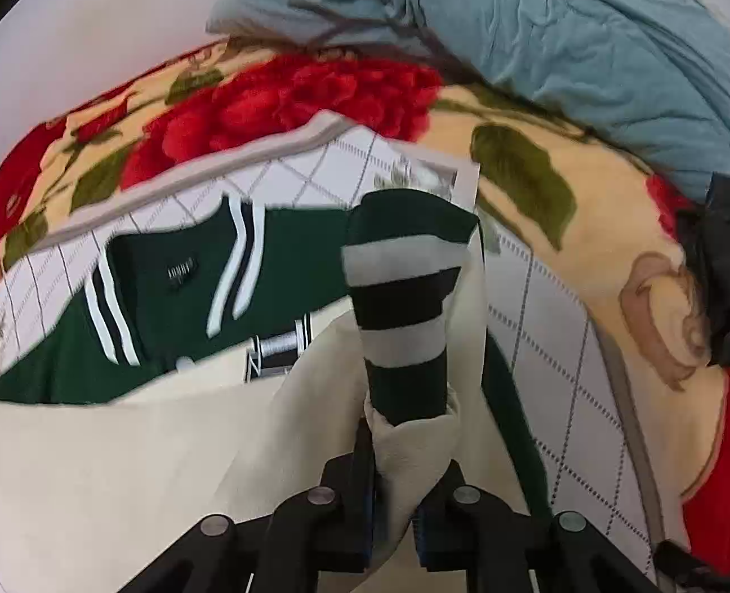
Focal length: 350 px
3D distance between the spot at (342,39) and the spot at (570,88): 446 mm
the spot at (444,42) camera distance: 490 mm
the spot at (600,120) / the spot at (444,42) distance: 310 mm
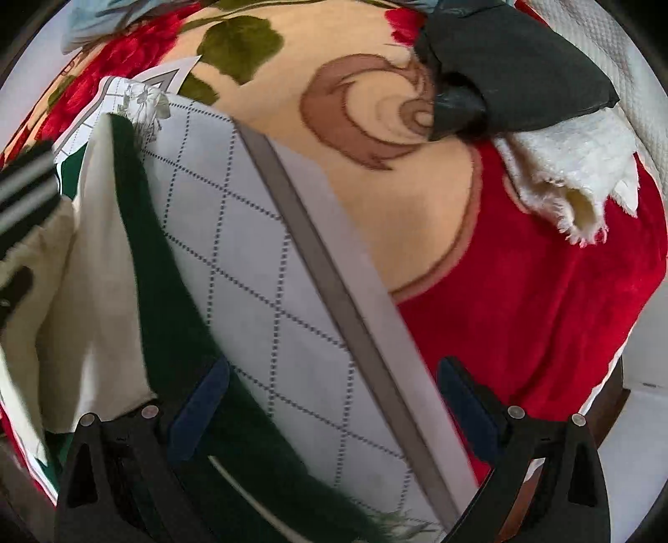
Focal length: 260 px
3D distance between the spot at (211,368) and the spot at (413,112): 192 mm
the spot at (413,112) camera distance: 145 mm
